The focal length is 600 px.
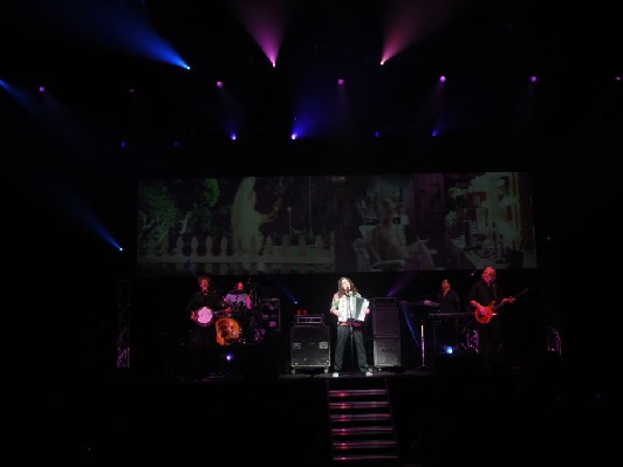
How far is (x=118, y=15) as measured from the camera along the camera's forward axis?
866 centimetres

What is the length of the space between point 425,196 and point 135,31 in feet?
20.8

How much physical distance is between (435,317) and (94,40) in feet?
24.3

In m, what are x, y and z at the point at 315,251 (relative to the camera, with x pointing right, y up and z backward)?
(0.08, -0.35, -12.06)

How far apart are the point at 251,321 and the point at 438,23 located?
19.6ft

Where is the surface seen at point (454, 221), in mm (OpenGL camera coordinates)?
(2882, 235, -12029)

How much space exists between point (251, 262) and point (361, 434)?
483 centimetres

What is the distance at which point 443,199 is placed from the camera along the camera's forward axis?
12154 millimetres

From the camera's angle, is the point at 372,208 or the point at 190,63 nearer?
the point at 190,63

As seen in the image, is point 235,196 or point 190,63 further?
point 235,196

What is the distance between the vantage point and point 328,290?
12376 mm

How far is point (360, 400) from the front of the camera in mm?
8790

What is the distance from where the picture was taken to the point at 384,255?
12003mm

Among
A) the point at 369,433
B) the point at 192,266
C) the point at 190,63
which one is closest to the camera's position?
the point at 369,433

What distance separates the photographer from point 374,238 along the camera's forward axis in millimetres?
12065

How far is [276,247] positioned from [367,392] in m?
4.17

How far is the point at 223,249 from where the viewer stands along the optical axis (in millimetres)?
12051

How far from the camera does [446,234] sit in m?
12.0

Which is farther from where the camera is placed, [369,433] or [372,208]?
[372,208]

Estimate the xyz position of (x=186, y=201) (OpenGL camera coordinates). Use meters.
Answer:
(-2.56, 0.65, -12.30)

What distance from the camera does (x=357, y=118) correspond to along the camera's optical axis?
39.3ft

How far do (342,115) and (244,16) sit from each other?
350cm

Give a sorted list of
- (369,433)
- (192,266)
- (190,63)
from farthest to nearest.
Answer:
1. (192,266)
2. (190,63)
3. (369,433)
